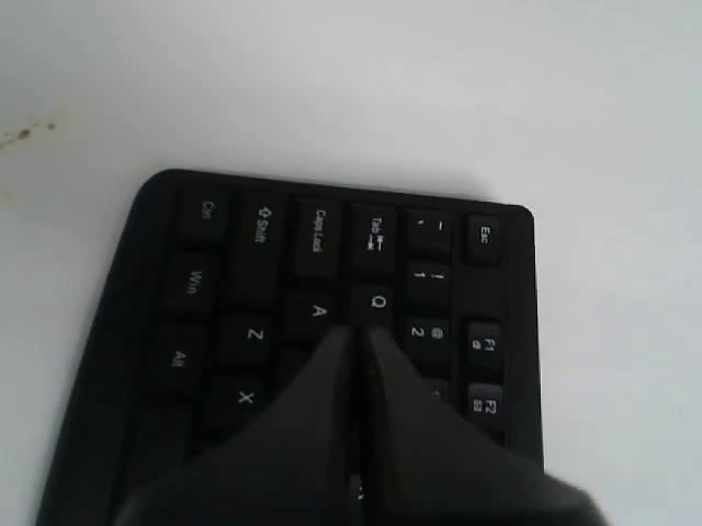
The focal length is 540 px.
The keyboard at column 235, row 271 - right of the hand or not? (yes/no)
No.
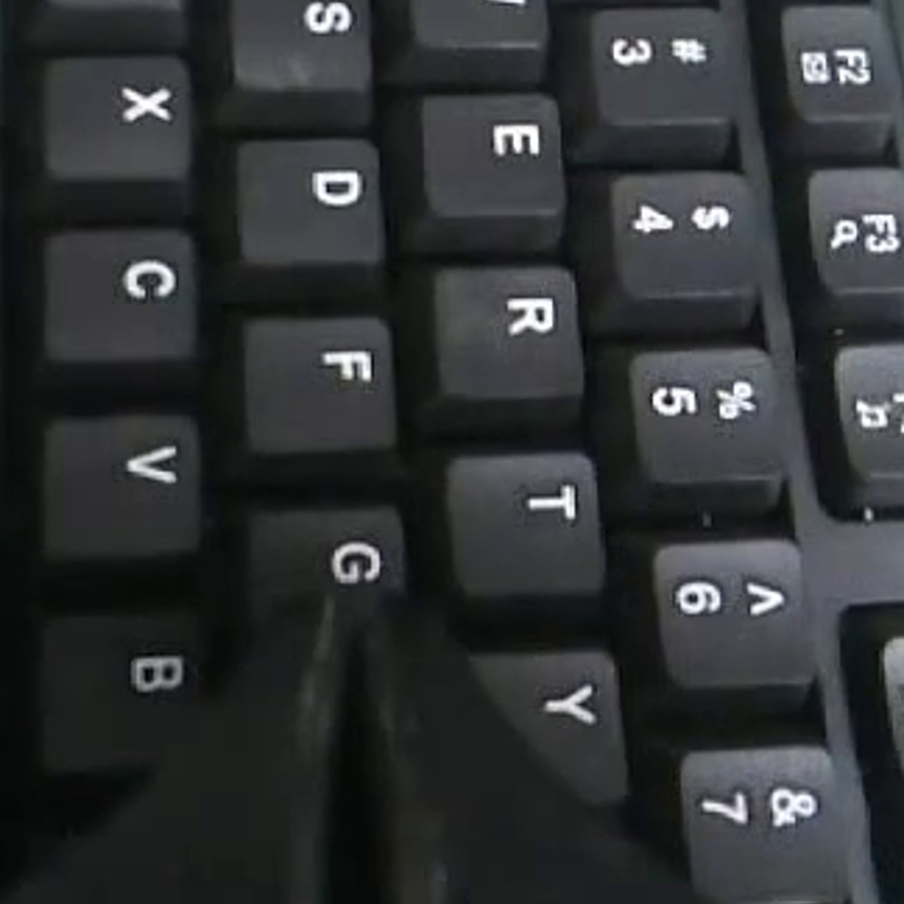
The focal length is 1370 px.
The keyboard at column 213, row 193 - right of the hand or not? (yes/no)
No.
